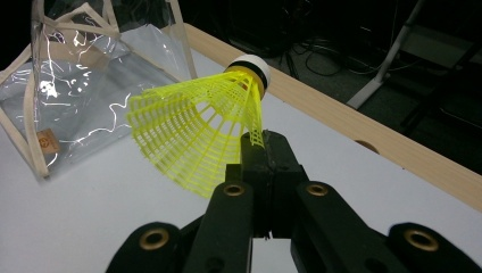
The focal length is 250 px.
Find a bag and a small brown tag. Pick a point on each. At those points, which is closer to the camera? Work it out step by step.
Bag: at (109, 49), depth ≈ 37.5 cm
Small brown tag: at (47, 139), depth ≈ 30.7 cm
Comparison: 30.7 < 37.5
Answer: small brown tag
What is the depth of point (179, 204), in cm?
28.8
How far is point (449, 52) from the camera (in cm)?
122.7
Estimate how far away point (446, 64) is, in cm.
126.7
